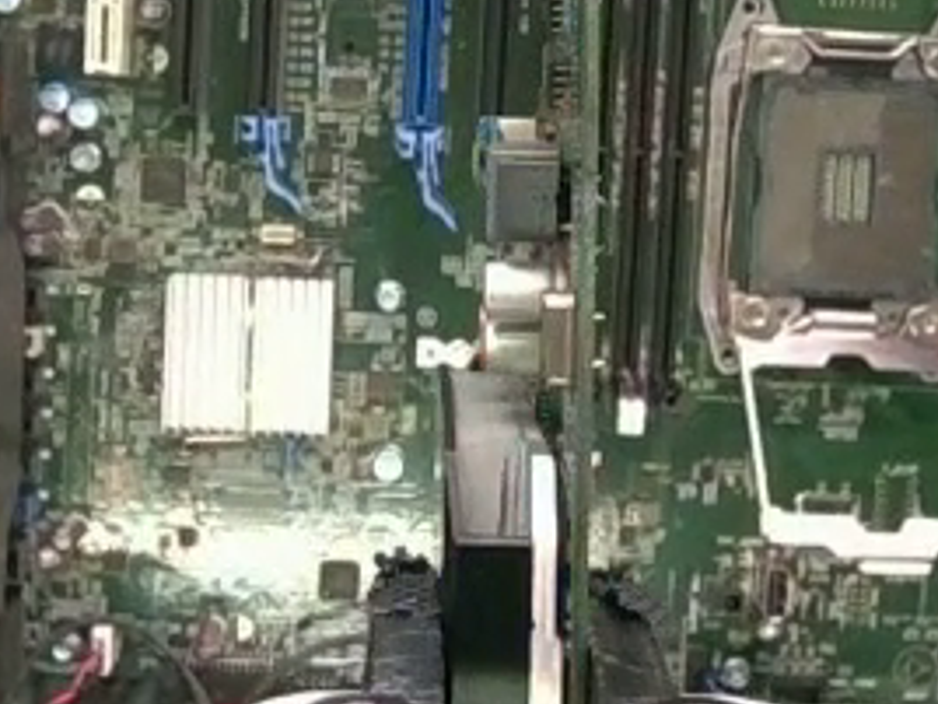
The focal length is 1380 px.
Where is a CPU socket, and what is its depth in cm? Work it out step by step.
Pixel: (845, 180)
Edges: (840, 29), (861, 561)
Size in pixels = √((861 - 840)² + (561 - 29)²) = 532 px
Actual size ≈ 13.7 cm
Depth = focal length × actual size / size in pixels = 1380 × 13.7 / 532 = 35.5 cm
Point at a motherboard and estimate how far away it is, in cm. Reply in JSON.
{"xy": [838, 22], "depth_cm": 36.9}
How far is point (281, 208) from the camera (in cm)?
36.7
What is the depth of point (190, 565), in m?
0.37
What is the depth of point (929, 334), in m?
0.37
